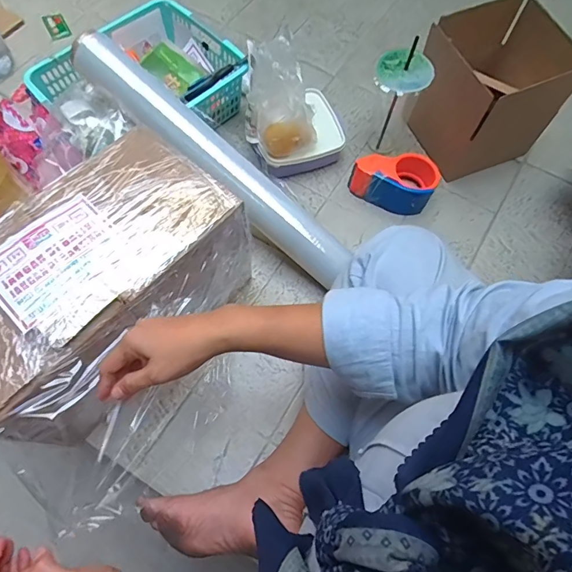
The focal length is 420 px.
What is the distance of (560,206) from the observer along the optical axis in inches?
30.13

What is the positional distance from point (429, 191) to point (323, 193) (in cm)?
17.5

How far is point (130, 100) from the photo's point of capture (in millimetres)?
627

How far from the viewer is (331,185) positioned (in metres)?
0.76

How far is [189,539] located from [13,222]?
0.42 meters

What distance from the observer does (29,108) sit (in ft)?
2.57

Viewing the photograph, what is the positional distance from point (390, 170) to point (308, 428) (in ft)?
1.41

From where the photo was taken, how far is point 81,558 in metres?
0.67

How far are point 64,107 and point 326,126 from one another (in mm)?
427

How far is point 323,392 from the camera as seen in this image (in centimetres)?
52.1

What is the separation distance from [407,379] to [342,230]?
405 millimetres

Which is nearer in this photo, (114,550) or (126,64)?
(126,64)

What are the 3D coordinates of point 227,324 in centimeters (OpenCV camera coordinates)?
(-5.2, 3.5, 37.0)

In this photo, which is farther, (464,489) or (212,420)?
(212,420)

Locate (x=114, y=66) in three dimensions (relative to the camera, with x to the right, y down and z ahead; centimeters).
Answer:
(-24.6, -31.2, 62.0)

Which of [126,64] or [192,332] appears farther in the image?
[126,64]

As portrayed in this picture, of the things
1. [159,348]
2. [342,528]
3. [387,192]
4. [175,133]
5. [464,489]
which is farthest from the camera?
[387,192]

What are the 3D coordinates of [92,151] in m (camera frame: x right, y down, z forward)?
(-0.281, -0.194, 0.621)

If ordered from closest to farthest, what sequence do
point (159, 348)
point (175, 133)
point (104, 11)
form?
1. point (159, 348)
2. point (175, 133)
3. point (104, 11)

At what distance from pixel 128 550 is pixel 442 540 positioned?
70.5cm

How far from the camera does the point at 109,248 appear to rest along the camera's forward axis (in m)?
0.45

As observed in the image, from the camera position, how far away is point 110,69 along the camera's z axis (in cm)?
61.8

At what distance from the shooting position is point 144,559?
700 mm
